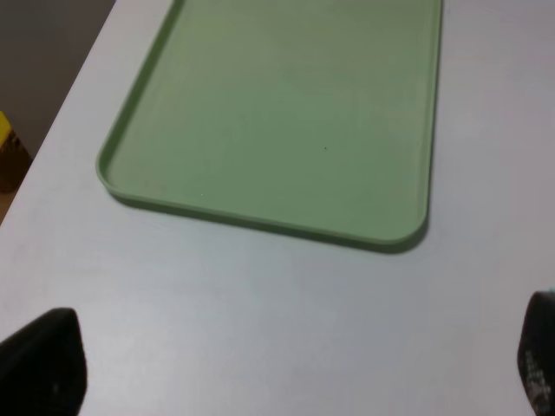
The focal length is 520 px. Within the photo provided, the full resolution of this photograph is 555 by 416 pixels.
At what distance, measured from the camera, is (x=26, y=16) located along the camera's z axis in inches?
27.83

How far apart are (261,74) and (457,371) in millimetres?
292

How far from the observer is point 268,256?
374 millimetres

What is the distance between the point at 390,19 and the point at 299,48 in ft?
0.33

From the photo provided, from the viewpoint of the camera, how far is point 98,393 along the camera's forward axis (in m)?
0.10

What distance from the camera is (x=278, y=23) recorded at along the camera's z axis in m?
0.51

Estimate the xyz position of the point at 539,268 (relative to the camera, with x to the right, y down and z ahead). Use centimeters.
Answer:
(18.1, 4.0, 37.2)

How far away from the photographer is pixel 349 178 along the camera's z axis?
0.41 meters

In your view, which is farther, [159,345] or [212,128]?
[212,128]

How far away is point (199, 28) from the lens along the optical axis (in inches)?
19.83

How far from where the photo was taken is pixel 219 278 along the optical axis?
1.195 ft

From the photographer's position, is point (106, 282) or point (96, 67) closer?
point (106, 282)

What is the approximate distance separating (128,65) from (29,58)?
37.2cm

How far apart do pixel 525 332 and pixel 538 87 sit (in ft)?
1.41

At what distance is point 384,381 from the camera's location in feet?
1.08

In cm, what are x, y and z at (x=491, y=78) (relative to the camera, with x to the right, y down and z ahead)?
(18.8, -11.9, 47.6)
